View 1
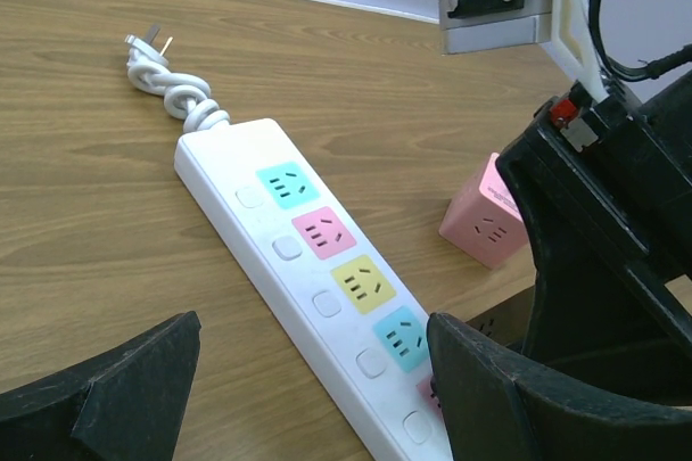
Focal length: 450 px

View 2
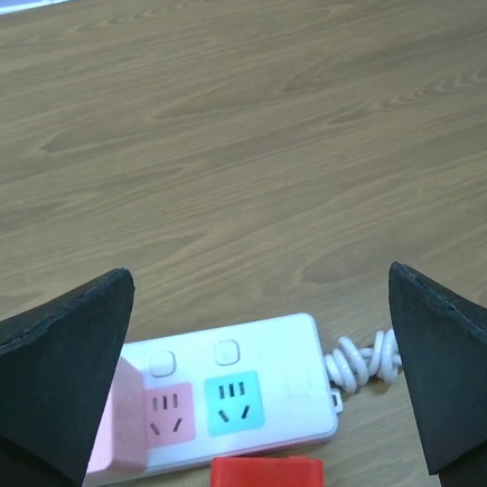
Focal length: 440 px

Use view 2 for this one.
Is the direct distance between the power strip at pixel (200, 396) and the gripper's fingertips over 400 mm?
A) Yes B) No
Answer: B
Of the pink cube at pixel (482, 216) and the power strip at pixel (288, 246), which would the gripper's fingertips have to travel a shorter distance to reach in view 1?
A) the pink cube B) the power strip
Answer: B
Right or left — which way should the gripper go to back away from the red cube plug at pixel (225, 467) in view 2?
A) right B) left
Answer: A
